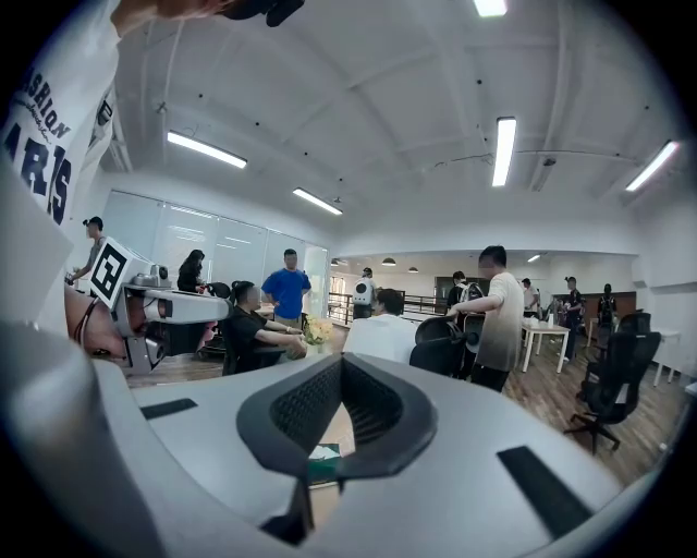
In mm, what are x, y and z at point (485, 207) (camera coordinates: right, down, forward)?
(2867, -1406, 2651)

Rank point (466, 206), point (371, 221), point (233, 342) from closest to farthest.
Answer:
point (233, 342), point (466, 206), point (371, 221)

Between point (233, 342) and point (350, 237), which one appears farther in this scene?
point (350, 237)

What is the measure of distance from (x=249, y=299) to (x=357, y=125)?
2932 mm

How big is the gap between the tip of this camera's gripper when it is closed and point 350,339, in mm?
531

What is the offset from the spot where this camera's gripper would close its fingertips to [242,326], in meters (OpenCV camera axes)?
(-0.800, 0.341, 1.034)

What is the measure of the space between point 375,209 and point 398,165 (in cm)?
157.2

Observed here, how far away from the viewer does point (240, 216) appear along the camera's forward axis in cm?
305.0

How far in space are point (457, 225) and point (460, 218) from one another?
0.156 meters

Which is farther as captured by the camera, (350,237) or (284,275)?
(350,237)

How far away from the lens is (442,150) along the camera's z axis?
2.219m

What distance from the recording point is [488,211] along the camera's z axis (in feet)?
8.567

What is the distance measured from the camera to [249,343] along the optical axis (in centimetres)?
109.5

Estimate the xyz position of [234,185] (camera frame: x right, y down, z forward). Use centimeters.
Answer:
(-235.3, -191.7, 286.3)

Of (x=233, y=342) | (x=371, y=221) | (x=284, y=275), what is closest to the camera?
(x=233, y=342)

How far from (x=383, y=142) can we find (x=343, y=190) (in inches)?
63.15

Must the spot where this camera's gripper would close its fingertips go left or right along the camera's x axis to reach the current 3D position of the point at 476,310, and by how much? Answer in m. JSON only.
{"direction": "right", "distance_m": 0.818}

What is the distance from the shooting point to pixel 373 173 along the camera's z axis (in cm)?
324.7

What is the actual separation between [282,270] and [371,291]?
147.4cm

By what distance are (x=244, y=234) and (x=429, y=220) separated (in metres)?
4.090

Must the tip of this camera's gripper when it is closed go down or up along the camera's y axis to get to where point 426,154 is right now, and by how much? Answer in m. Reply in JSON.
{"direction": "up", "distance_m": 2.256}

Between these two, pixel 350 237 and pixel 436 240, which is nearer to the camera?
pixel 436 240

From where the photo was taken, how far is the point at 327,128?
2178mm

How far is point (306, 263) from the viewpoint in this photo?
4478mm

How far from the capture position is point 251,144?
7.431 feet

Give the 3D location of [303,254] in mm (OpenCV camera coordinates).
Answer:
(-1136, -579, 4333)

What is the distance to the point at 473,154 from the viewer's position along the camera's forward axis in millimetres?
2011
